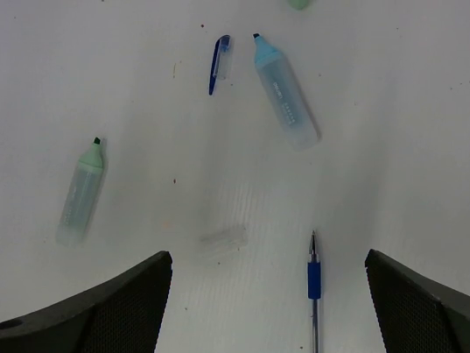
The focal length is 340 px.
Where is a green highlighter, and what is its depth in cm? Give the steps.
Position in the image: (80, 191)
Endpoints: (69, 244), (99, 138)
Apparent size = √((99 - 69)² + (244 - 138)²) = 110 px
Actual size ≈ 10.3 cm
Distance from the camera = focal length × actual size / apparent size = 340 × 10.3 / 110 = 31.8 cm
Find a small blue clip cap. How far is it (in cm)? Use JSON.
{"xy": [219, 63], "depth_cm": 29.2}
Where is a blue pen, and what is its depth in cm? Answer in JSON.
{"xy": [313, 317], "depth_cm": 27.8}
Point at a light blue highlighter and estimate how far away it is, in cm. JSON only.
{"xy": [285, 89], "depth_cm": 27.2}
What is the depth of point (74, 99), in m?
0.32
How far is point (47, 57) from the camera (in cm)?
32.4
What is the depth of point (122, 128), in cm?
31.1
